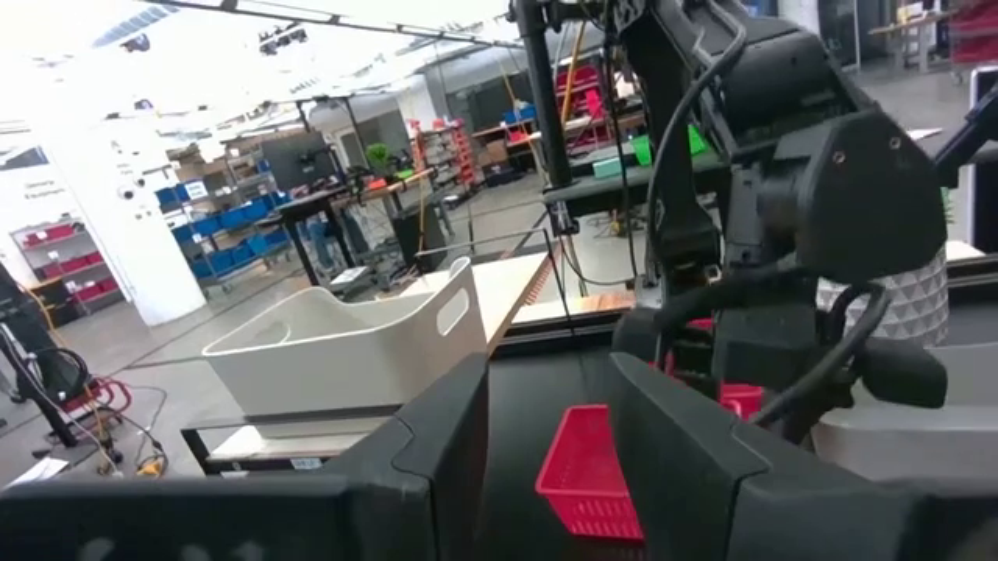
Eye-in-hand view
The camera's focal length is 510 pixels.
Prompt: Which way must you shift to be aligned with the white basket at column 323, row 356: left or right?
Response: left

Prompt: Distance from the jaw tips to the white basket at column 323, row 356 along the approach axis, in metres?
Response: 0.199

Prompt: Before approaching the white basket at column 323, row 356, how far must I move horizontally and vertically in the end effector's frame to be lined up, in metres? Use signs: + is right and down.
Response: -0.129, 0.102

